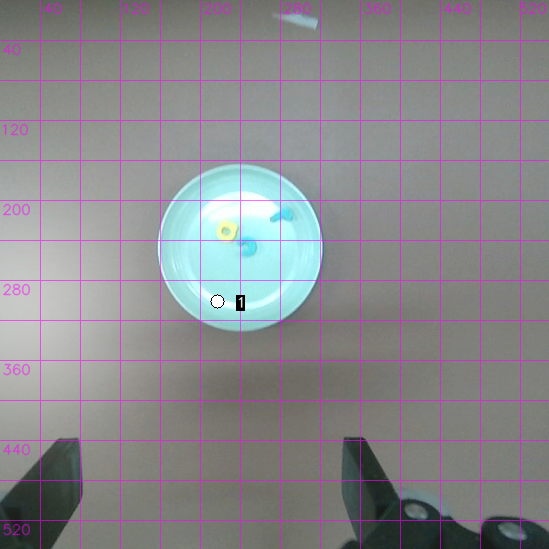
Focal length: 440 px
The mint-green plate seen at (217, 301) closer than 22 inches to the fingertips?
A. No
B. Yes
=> B
